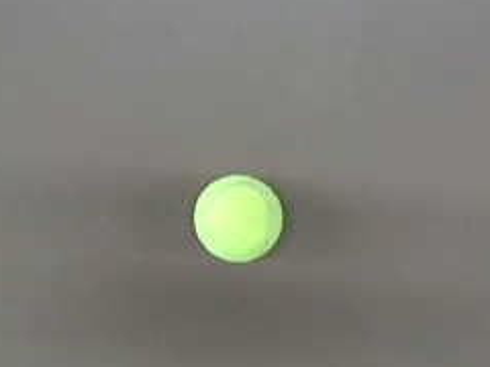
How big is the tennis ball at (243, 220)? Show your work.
Physical size ≈ 6.8 cm
Endpoints: (197, 197), (279, 239)
Size in pixels = √((279 − 197)² + (239 − 197)²) = 92 px
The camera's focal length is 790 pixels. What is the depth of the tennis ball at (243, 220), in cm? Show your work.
Depth = focal length × physical size / size in pixels = 790 × 6.8 / 92 = 58.4 cm
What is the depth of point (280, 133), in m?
0.614
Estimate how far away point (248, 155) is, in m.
0.618
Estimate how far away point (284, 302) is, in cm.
64.0
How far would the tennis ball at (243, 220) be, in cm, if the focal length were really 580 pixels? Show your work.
Depth = focal length × physical size / size in pixels = 580 × 6.8 / 92 = 42.9 cm
